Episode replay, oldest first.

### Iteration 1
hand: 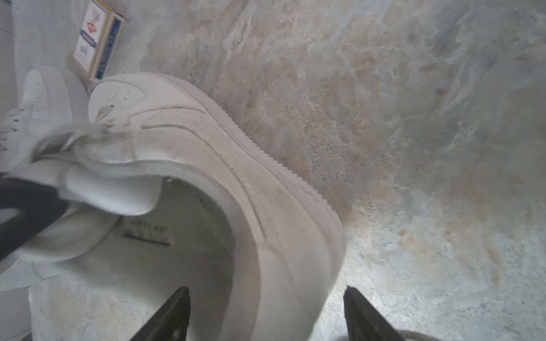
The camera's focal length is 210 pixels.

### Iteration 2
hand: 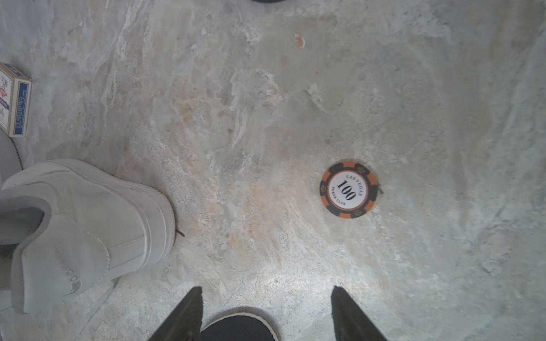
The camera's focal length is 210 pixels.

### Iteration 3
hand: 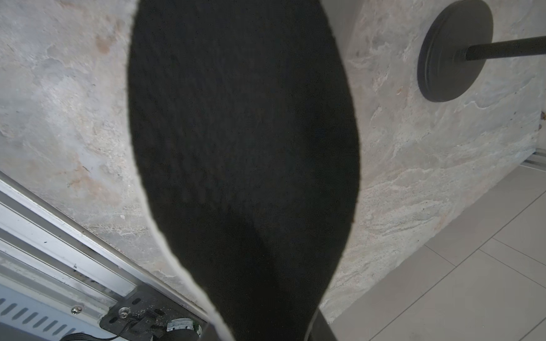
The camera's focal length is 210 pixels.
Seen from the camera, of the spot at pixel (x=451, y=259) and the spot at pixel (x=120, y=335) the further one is the spot at pixel (x=451, y=259).
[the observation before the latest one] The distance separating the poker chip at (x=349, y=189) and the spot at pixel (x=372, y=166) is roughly twenty-two millimetres.
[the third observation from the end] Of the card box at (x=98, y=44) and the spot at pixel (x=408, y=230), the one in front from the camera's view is the spot at pixel (x=408, y=230).
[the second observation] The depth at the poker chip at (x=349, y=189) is one hundred fifty-nine millimetres.
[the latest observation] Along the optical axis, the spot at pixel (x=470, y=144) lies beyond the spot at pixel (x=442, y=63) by one hundred nine millimetres.
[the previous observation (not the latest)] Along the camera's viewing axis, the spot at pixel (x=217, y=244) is two hundred eight millimetres out.
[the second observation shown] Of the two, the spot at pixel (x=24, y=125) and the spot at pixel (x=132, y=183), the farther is the spot at pixel (x=24, y=125).
